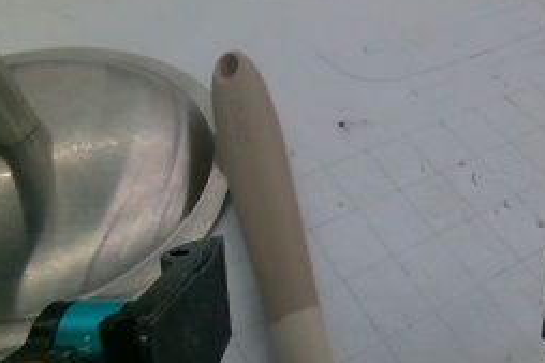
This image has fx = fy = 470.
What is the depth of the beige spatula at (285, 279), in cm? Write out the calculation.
True size ≈ 1.8 cm
Opposite edges: (258, 286), (312, 273)
Size in pixels = √((312 - 258)² + (286 - 273)²) = 56 px
Depth = focal length · true size / size in pixels = 470 · 1.8 / 56 = 15.1 cm
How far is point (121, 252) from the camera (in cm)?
15.0
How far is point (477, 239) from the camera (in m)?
0.169
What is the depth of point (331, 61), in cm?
22.8
